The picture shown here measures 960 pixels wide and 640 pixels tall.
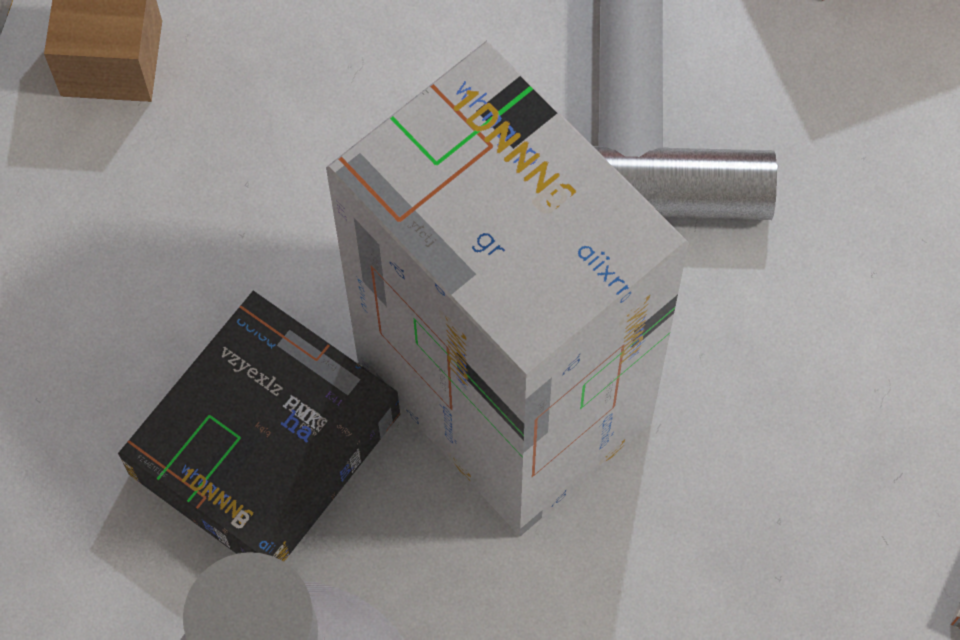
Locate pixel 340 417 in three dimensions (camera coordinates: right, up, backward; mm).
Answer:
(-51, -36, -828)

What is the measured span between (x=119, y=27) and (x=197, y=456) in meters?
0.175

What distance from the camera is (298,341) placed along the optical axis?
2.752 ft

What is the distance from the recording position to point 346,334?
2.855 ft

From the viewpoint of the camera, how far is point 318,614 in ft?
1.974

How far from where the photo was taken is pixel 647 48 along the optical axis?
34.90 inches

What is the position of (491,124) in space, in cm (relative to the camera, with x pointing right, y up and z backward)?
(0.4, 6.1, -70.6)

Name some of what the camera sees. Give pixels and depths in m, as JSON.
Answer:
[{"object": "box", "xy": [505, 284], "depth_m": 0.687}]

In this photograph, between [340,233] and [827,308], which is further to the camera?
[827,308]

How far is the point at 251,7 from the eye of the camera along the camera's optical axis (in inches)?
36.27

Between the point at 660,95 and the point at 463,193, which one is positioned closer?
the point at 463,193

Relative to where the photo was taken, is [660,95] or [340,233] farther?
[660,95]

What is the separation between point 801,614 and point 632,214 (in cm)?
20.7

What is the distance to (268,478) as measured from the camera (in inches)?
32.28

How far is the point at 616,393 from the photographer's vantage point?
77.6 cm

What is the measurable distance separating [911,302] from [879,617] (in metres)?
0.125

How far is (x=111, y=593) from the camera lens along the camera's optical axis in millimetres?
834

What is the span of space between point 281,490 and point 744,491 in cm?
17.3
